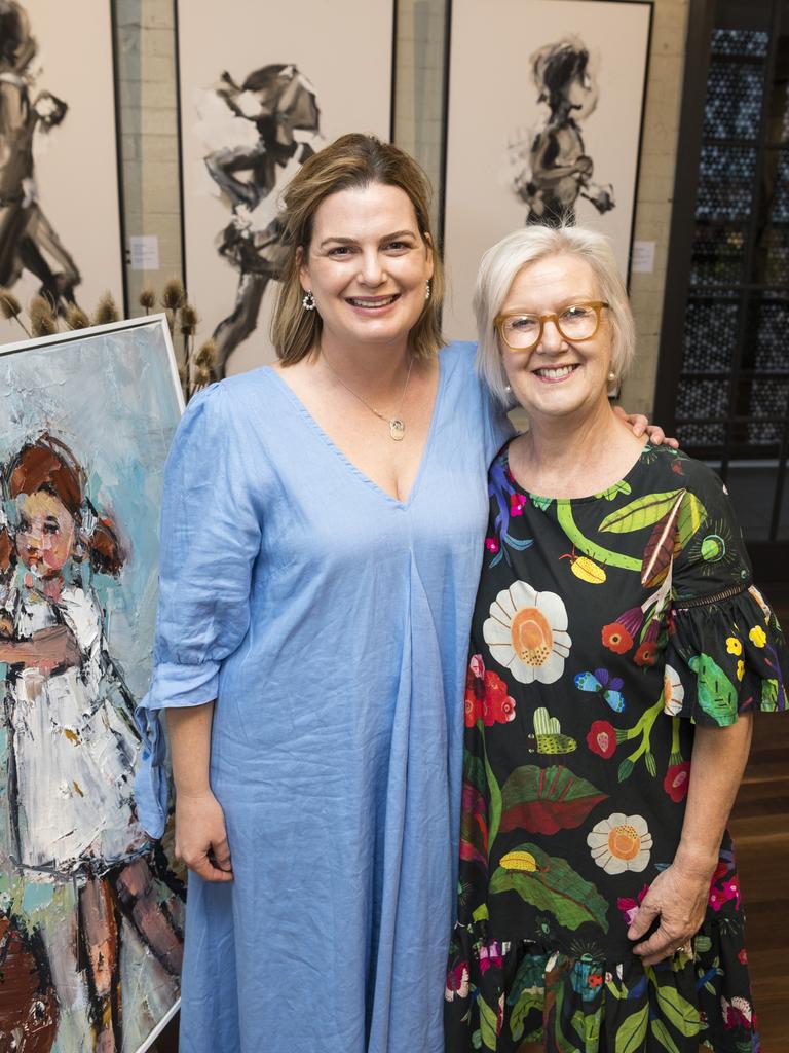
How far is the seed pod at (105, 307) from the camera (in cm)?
219.7
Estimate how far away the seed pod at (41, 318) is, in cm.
192.7
